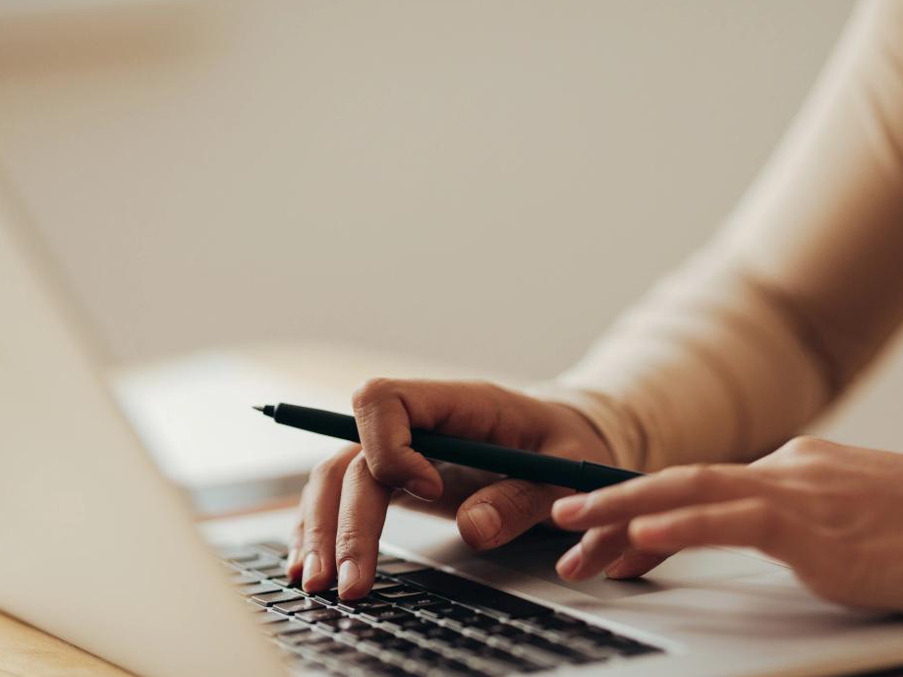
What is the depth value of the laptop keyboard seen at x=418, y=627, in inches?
33.9 inches.

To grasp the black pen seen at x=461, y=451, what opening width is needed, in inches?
0.3 inches.

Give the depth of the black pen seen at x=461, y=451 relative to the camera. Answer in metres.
0.970 metres.

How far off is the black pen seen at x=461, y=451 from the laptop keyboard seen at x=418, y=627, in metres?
0.131 metres.

